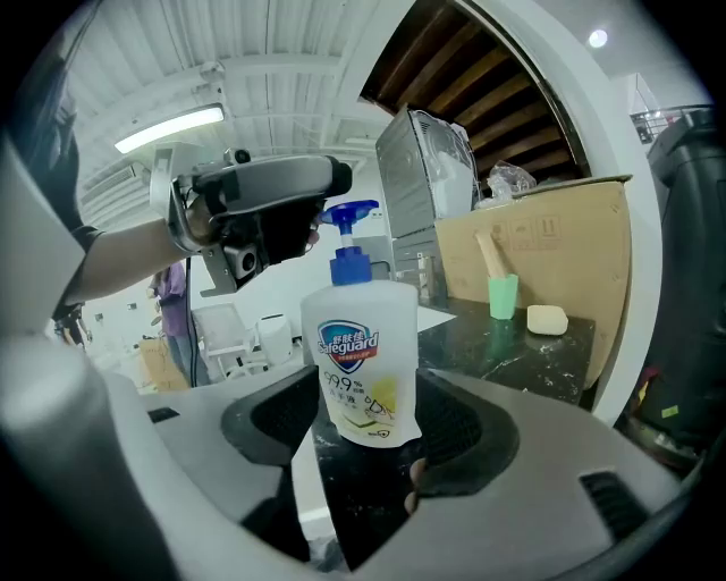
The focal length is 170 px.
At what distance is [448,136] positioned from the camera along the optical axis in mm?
870

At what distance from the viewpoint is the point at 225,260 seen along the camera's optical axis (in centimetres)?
12.5

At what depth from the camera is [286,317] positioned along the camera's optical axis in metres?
2.262

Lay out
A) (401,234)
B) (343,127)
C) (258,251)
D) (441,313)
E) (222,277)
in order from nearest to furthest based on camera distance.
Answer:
(222,277) < (258,251) < (441,313) < (401,234) < (343,127)

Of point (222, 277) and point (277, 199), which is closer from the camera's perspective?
point (277, 199)

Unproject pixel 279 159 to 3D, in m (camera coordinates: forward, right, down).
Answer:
(0.086, -0.052, -0.077)

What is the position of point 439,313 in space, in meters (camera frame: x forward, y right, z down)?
(0.457, 0.209, 0.083)

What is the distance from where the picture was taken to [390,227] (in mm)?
1274

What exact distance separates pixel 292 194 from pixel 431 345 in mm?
314

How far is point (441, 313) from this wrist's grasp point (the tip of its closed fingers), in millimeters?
411

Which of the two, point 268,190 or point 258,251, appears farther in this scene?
point 258,251

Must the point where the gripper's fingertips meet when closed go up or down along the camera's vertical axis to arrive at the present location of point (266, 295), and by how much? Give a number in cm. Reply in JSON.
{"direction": "down", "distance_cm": 10.2}

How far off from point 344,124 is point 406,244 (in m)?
1.869

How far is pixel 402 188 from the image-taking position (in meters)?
1.046

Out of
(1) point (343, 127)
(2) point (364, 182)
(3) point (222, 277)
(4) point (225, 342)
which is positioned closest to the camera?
(3) point (222, 277)

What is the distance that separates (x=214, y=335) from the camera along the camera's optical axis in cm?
132.0

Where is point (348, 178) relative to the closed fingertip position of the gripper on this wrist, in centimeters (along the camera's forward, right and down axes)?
(0.1, -0.4, -12.6)

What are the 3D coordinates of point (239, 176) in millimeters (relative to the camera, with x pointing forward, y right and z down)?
(83, -79, -68)

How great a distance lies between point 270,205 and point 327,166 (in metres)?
0.045

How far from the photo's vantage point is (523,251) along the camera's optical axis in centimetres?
30.4

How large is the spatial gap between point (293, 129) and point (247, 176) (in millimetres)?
2618

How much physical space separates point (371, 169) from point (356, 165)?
1.478ft

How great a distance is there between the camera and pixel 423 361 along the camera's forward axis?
25.3 centimetres

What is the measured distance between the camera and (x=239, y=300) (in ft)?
6.716

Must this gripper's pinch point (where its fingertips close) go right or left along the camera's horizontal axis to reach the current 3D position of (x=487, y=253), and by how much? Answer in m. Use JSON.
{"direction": "right", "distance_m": 0.292}

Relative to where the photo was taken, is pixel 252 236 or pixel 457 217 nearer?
pixel 252 236

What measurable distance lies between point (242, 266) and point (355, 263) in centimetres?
11.0
